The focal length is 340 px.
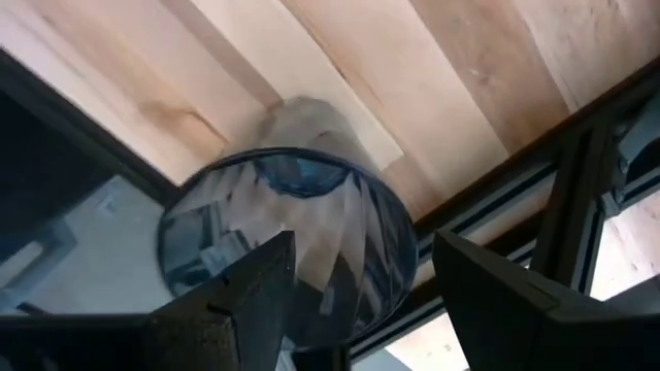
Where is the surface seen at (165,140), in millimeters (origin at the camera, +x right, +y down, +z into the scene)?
(-108, -29, 208)

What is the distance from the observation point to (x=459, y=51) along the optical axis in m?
0.188

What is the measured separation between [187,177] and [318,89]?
105 millimetres

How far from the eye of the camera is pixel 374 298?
0.407ft

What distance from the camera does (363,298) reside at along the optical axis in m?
0.124

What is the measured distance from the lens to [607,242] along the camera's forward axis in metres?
0.245

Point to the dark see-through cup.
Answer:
[299,227]

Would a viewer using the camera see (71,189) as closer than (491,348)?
No

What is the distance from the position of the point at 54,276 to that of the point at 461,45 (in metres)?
0.334

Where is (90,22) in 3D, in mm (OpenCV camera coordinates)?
(-131, -87, 175)

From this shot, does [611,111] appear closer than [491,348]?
No

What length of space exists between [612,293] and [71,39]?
426mm

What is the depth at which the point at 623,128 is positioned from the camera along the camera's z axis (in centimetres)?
18.3

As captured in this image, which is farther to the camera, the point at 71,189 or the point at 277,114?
the point at 71,189

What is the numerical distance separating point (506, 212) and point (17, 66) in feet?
1.008

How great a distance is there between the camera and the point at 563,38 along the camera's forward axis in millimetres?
186

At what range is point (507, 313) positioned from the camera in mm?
68

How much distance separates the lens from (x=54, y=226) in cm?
23.5
